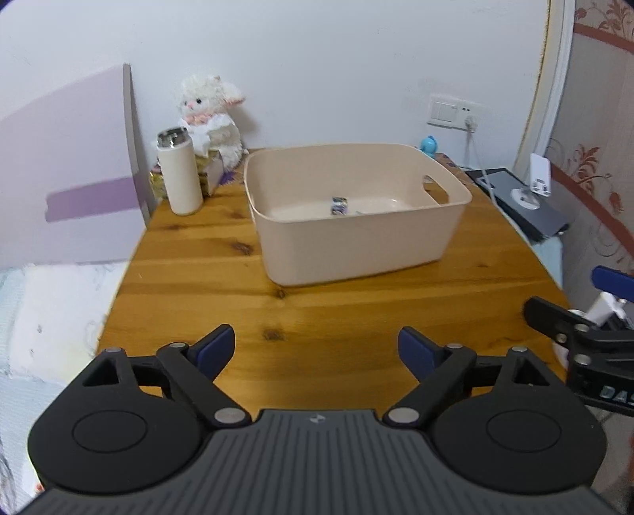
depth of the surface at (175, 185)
46.5cm
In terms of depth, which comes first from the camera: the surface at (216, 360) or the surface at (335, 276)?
the surface at (216, 360)
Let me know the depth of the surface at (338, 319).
35.7cm
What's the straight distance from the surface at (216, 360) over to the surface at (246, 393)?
19.6cm
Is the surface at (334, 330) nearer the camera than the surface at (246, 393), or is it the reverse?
the surface at (246, 393)
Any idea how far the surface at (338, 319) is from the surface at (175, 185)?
35.7cm
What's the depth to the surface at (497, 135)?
77.2cm
